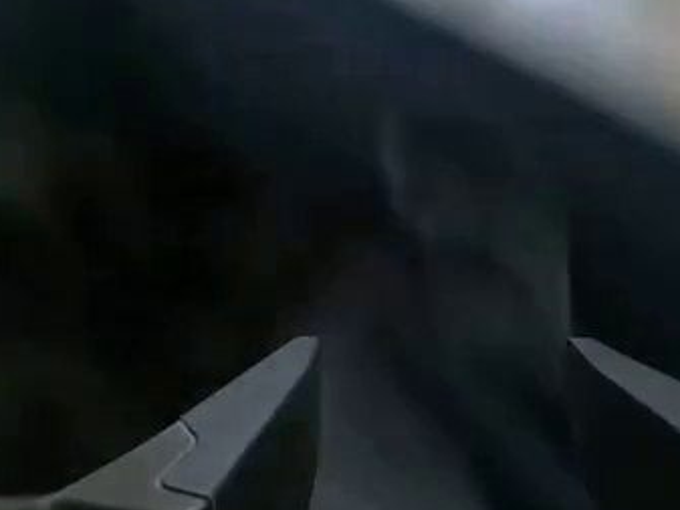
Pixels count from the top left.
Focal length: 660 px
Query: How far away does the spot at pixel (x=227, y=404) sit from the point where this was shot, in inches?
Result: 3.1 in
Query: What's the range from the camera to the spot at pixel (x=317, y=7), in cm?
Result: 22.0 cm
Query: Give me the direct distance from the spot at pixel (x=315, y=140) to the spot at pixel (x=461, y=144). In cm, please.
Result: 7.3 cm
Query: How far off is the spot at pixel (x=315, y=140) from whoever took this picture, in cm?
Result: 26.3 cm
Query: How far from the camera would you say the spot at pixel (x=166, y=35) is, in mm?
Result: 285 mm
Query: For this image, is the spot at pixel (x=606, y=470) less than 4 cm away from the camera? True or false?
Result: False
